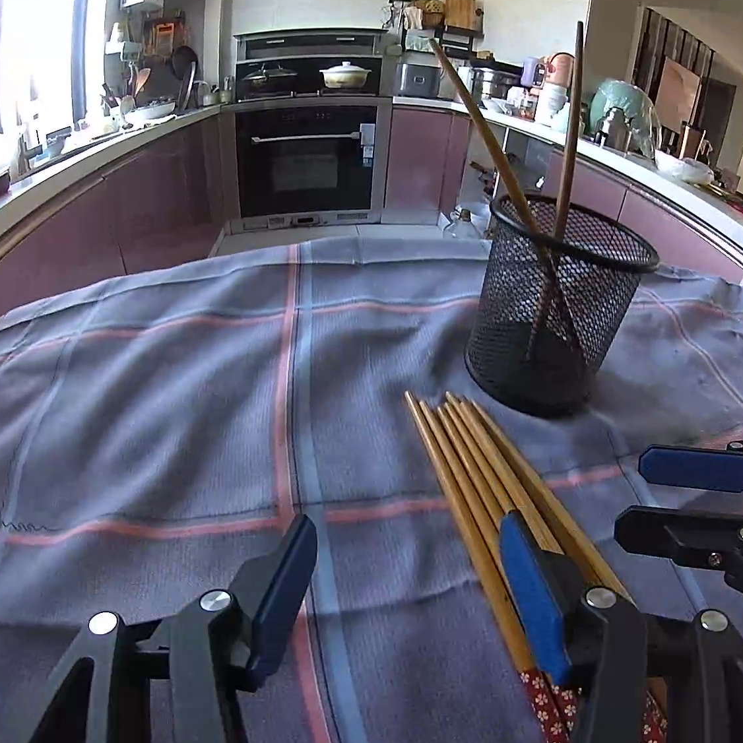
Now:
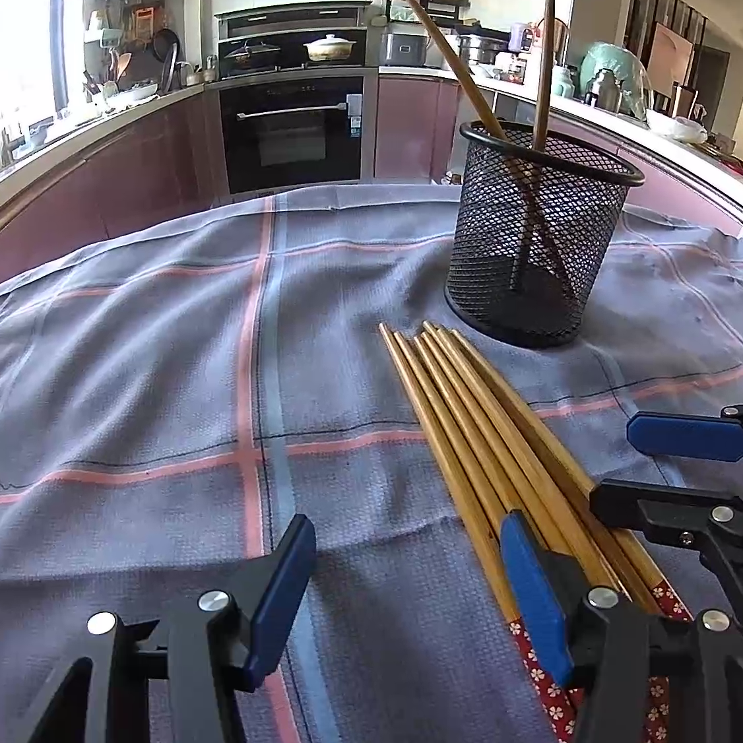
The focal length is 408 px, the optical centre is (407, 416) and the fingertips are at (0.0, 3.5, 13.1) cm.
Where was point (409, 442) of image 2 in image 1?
[435, 511]
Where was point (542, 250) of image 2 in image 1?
[559, 321]
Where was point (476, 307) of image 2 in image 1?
[495, 376]
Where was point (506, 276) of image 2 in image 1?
[523, 345]
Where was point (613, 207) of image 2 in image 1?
[629, 288]
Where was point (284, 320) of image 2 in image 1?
[316, 384]
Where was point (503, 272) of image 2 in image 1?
[521, 340]
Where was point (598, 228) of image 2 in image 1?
[614, 304]
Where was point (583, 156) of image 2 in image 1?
[603, 231]
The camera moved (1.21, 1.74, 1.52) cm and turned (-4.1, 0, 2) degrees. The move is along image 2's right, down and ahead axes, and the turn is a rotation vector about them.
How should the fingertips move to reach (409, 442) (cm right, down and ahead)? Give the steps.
In image 1: (435, 511)
Lens distortion: small
Corrected for the turn = (435, 511) rotated by (4.1, 0, -2) degrees = (437, 480)
Shift in y = 480 − 442 = 38 px
Pixels from centre = 480 − 416 = 64 px
Depth = (focal length × move down − pixels from centre × move ahead) / shift = (408 × 1.74 − 64 × 1.52) / 38 = (709.92 − 97.28) / 38 = 612.64 / 38 = 16.1 cm
Right of the camera = (x − centre x) × depth / focal length = (409 − 407) × 16.1 / 408 = 0.1 cm
Down from the camera = (y − centre y) × depth / focal length = (442 − 416) × 16.1 / 408 = 1.0 cm
Offset = (right, down, depth) − fingertips = (0.1, 1.0, 16.1) − (0.0, 3.5, 13.1) = (0.1, -2.5, 3.0) cm
Between the fingers? no
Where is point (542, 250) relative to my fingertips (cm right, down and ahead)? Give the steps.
In image 1: (559, 321)
Lens distortion: too large to triangulate
Depth ≈ 15.9 cm
Right of the camera ≈ 5.9 cm
Down from the camera ≈ -7.2 cm
Offset = (right, down, depth) − fingertips = (5.9, -7.2, 15.9) − (0.0, 3.5, 13.1) = (5.9, -10.7, 2.8) cm
Between the fingers? no
